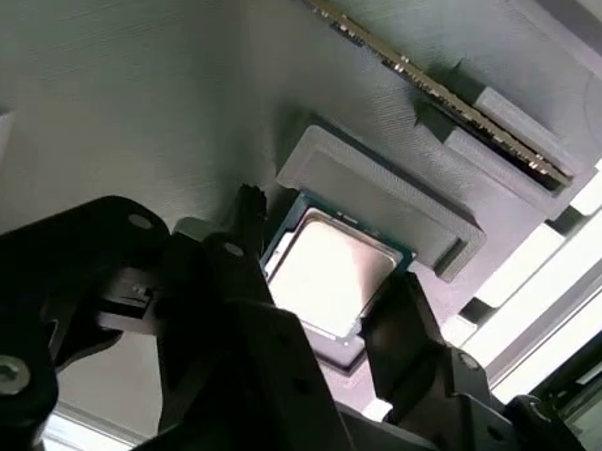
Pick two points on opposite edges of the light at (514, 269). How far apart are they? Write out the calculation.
Physical size ≈ 3.1 cm
Edge pixels: (483, 301), (554, 230)
Size in pixels = sqrt((554 - 483)^2 + (301 - 230)^2) = 100 px
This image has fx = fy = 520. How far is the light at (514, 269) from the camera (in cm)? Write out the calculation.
Depth = focal length * physical size / size in pixels = 520 * 3.1 / 100 = 16.1 cm
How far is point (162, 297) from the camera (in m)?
0.107
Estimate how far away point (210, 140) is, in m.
0.140
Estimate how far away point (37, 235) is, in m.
0.092
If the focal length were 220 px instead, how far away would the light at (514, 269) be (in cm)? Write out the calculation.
Depth = focal length * physical size / size in pixels = 220 * 3.1 / 100 = 6.8 cm
